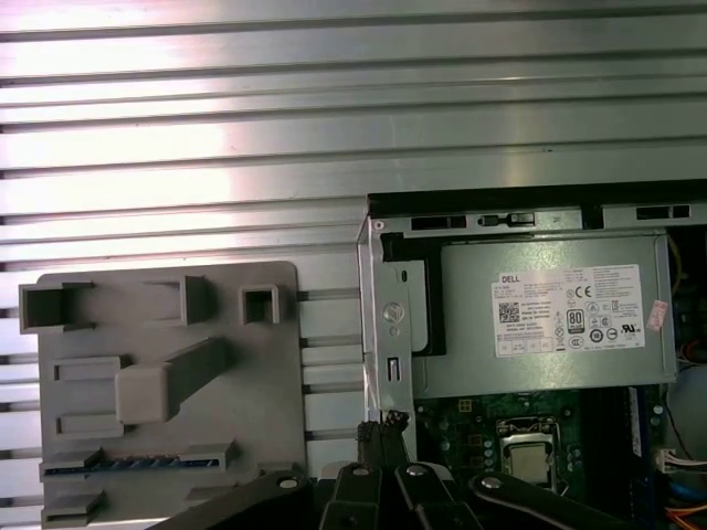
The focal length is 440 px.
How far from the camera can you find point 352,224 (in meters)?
0.378

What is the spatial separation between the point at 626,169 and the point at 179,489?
47.4 cm

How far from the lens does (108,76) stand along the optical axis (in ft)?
1.243

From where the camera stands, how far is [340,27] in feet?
1.255

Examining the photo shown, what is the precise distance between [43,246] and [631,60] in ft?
1.782

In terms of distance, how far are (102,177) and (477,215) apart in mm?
328

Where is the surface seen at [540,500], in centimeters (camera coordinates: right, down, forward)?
(4.2, 5.1, 9.6)

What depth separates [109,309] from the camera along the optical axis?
366 millimetres

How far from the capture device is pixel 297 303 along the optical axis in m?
0.373

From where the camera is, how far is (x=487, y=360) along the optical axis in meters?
0.219

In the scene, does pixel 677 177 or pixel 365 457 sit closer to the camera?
pixel 365 457

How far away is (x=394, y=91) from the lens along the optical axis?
382 mm

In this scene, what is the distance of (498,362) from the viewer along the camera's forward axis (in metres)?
0.219

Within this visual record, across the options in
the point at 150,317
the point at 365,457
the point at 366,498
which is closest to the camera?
the point at 366,498

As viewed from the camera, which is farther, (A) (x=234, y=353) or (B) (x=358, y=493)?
(A) (x=234, y=353)

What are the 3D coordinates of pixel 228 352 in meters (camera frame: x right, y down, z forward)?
(-0.104, 0.069, 0.368)

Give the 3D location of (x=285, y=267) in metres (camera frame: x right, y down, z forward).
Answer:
(-0.056, -0.003, 0.372)

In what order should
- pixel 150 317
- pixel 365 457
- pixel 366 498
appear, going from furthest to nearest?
1. pixel 150 317
2. pixel 365 457
3. pixel 366 498

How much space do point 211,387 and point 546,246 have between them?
11.12 inches

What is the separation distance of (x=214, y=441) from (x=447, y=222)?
0.907 ft

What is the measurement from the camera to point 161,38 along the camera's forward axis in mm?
380

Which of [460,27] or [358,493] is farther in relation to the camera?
[460,27]

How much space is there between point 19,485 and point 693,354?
1.828 feet
